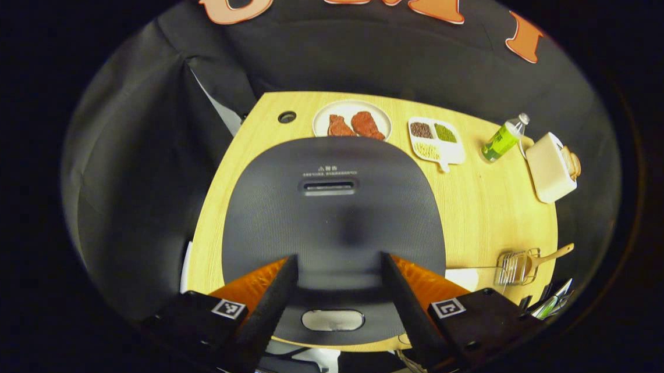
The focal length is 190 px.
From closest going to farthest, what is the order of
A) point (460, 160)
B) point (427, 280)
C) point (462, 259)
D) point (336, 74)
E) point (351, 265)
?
point (427, 280)
point (351, 265)
point (462, 259)
point (460, 160)
point (336, 74)

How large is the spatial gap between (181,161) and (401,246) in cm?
93.5

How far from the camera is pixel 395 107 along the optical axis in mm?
506

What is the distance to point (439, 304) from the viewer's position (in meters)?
0.063

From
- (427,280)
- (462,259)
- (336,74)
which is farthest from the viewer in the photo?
(336,74)

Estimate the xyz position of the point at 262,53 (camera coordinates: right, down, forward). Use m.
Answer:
(-0.247, -0.530, 0.456)

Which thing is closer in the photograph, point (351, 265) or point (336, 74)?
point (351, 265)

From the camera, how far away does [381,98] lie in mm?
530

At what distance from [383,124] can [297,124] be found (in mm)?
246

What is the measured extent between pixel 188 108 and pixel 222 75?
23.1 centimetres

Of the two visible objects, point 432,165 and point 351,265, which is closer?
point 351,265

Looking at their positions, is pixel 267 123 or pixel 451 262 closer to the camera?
pixel 451 262

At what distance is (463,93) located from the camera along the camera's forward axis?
1.369 ft

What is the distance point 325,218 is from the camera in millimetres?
179

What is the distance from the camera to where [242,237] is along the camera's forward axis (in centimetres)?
17.0

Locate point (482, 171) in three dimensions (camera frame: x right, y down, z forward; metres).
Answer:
(0.410, -0.047, 0.385)

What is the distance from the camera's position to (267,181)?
204 mm

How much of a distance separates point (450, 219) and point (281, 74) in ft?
2.457

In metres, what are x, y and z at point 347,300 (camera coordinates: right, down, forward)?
(0.013, 0.114, 0.136)

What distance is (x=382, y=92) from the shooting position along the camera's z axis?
0.538m

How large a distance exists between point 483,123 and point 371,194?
639 millimetres

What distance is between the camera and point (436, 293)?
0.079 meters

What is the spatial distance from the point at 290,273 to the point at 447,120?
615 mm
